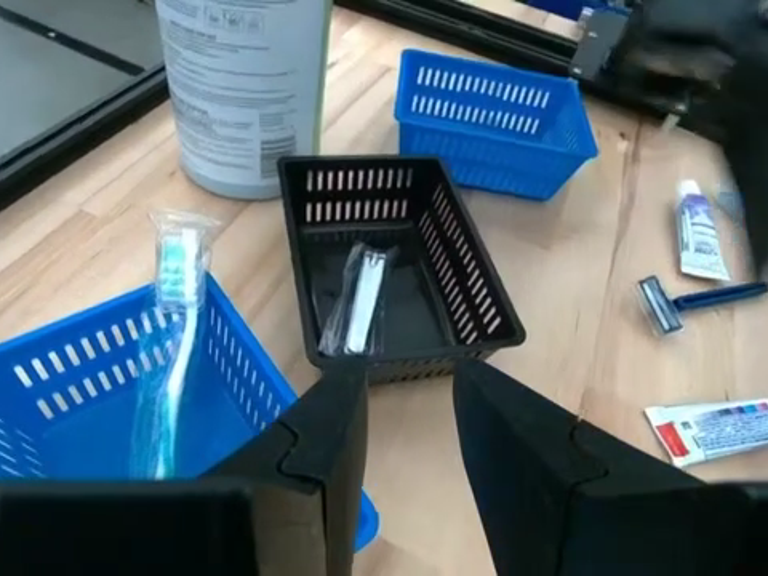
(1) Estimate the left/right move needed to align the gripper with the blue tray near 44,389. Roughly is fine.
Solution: Left 0.16 meters.
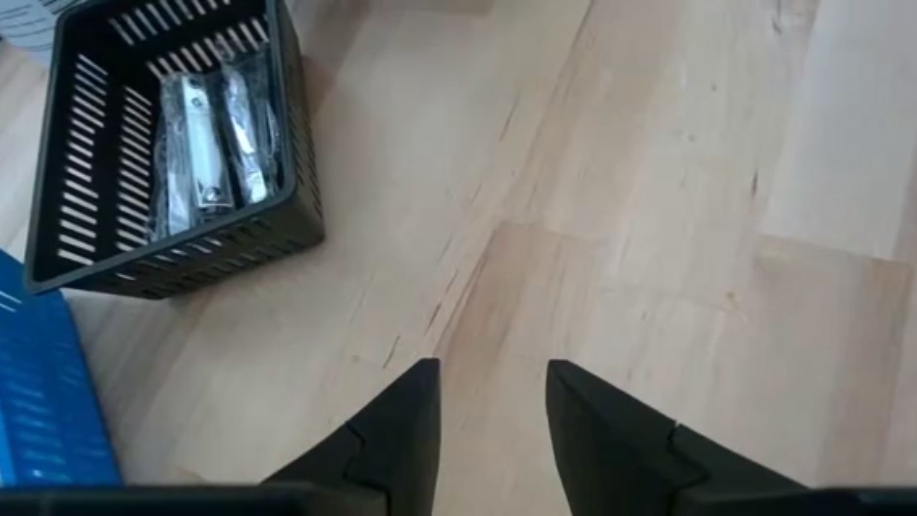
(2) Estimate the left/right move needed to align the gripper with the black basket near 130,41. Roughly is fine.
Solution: Left 0.17 meters.
